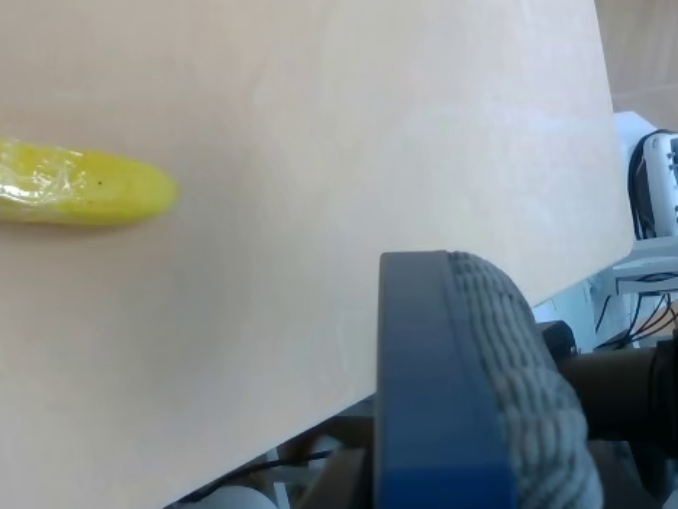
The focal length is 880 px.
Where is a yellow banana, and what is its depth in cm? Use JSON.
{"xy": [25, 181], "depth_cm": 35.2}
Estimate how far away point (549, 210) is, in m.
0.725
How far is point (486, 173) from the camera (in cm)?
65.4
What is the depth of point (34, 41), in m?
0.384
